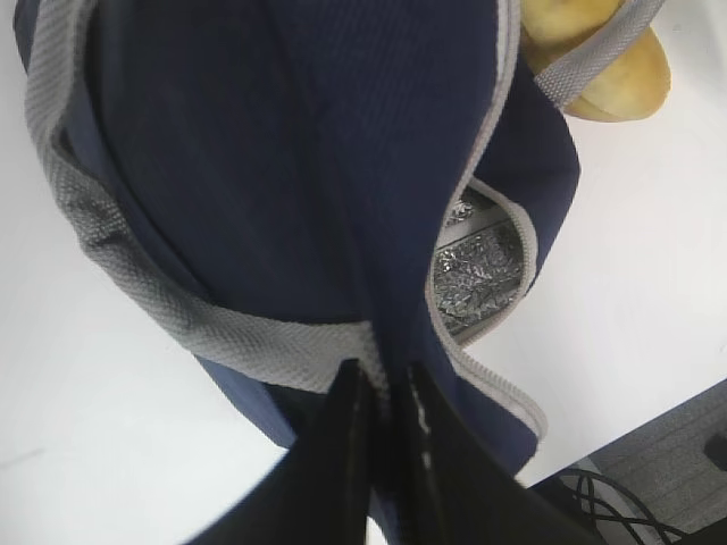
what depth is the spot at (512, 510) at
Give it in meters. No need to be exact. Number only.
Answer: 0.07
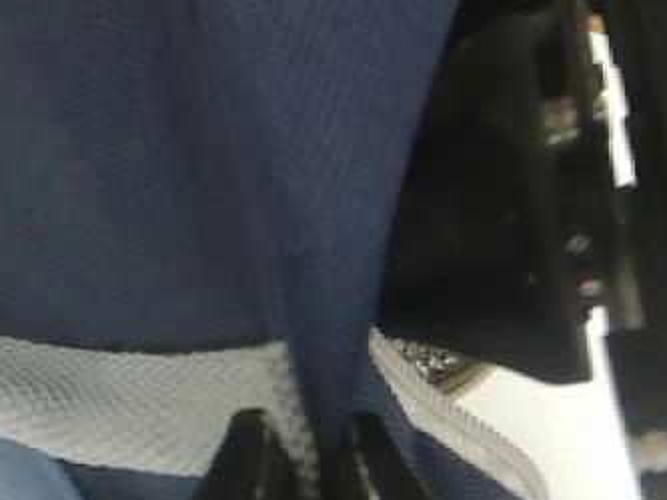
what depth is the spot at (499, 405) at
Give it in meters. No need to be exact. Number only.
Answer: 0.36
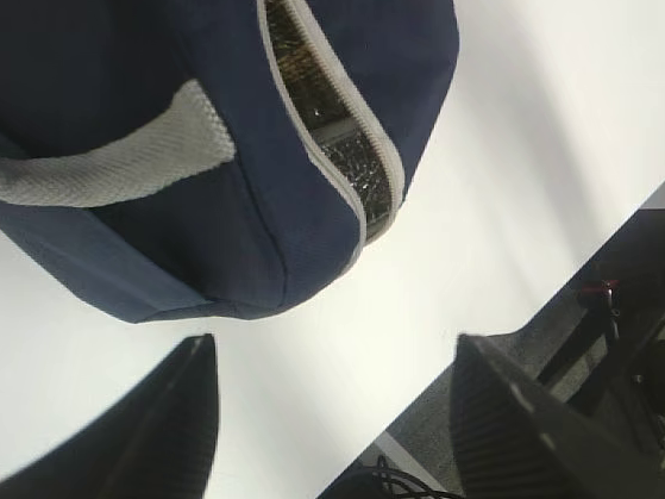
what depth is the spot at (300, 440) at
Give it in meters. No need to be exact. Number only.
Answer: 0.40
